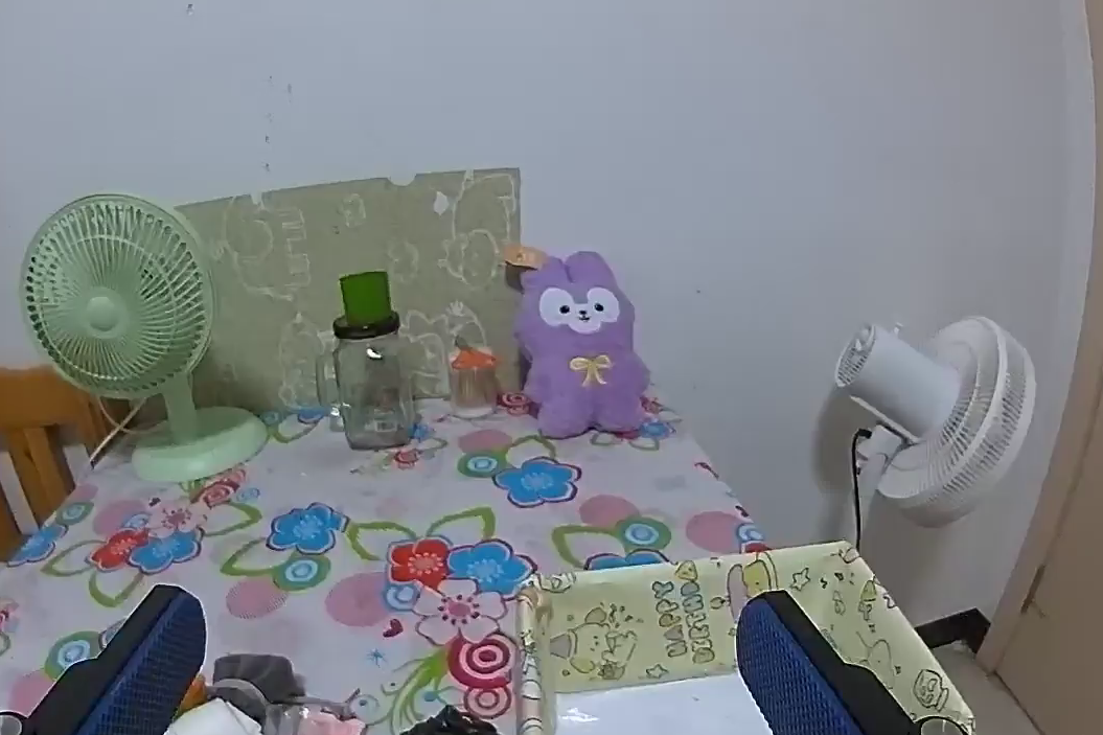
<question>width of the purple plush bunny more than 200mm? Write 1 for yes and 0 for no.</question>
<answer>0</answer>
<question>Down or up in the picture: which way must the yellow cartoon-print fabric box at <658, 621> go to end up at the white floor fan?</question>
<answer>Up</answer>
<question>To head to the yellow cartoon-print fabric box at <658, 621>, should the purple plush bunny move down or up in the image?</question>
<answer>Down</answer>
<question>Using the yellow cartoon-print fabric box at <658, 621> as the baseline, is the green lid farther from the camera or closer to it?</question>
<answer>Farther</answer>
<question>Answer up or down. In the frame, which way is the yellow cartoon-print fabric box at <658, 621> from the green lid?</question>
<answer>Down</answer>
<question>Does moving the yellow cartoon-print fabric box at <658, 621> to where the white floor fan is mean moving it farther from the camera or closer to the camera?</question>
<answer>Farther</answer>
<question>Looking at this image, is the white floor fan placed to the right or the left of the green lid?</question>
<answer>Right</answer>
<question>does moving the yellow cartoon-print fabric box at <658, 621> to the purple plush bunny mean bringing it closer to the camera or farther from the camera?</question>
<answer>Farther</answer>
